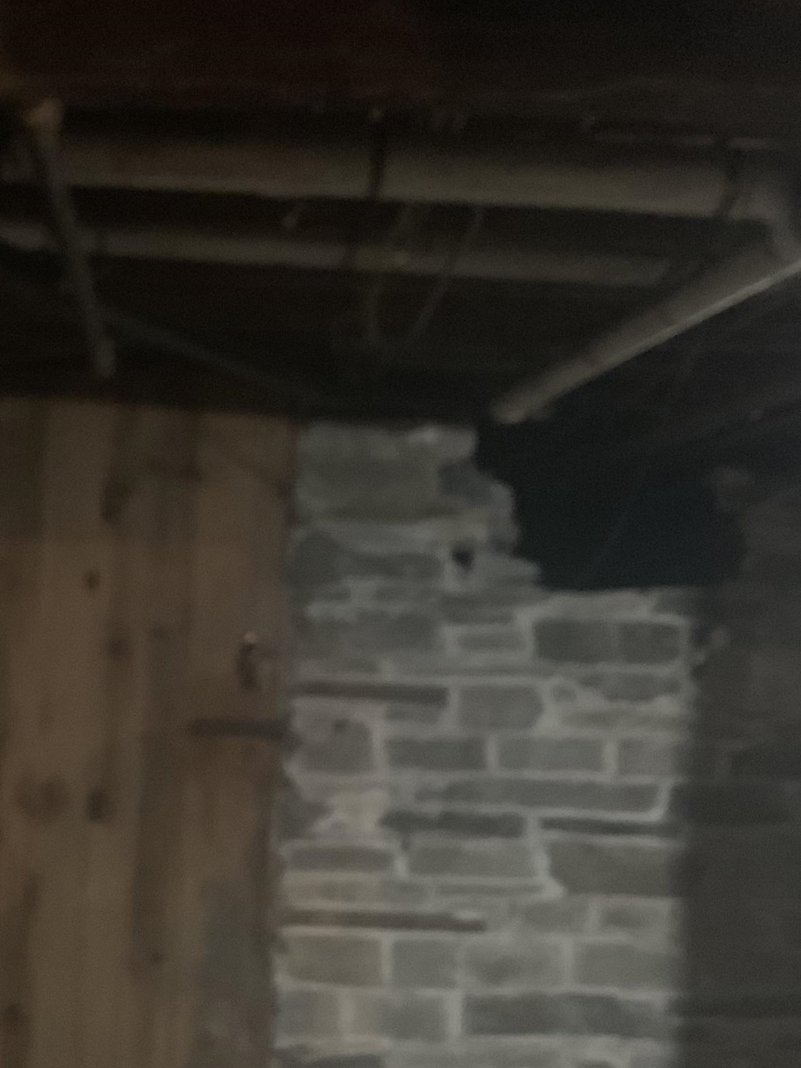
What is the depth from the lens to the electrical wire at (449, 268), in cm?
216.6
